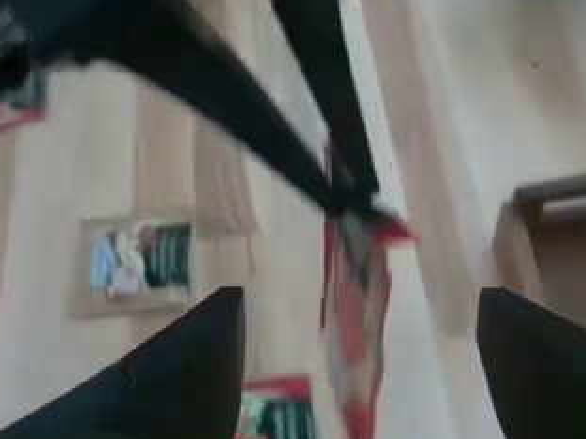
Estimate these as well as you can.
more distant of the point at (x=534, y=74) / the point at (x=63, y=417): point at (x=534, y=74)
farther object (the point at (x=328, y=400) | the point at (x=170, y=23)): point at (x=328, y=400)
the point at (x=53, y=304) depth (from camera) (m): 0.383
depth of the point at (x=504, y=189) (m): 0.366
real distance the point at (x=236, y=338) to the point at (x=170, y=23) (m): 0.068
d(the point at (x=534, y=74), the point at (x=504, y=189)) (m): 0.090
